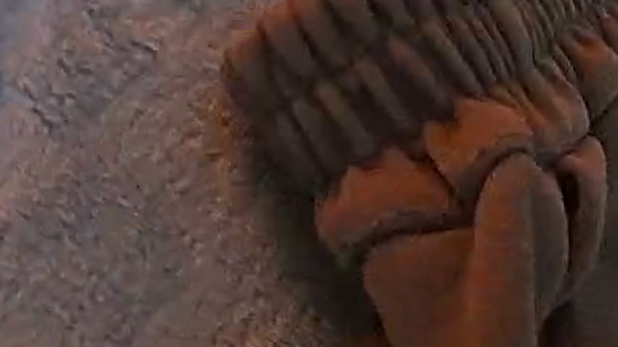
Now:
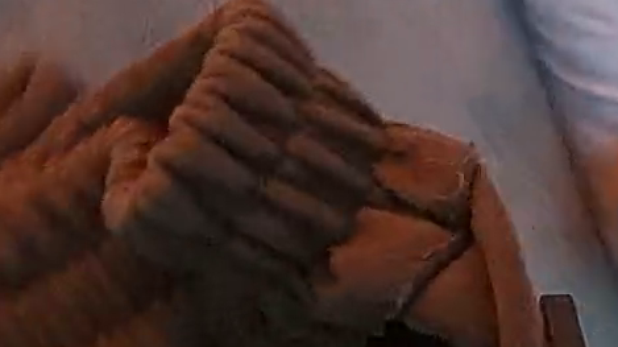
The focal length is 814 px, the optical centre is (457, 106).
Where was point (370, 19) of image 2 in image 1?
out of view
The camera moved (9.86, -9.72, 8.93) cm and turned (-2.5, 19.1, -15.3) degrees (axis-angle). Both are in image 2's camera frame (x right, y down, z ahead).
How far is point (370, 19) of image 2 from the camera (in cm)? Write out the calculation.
In image 1: out of view, so can't triangulate
Depth by eye ≈ 28.9 cm
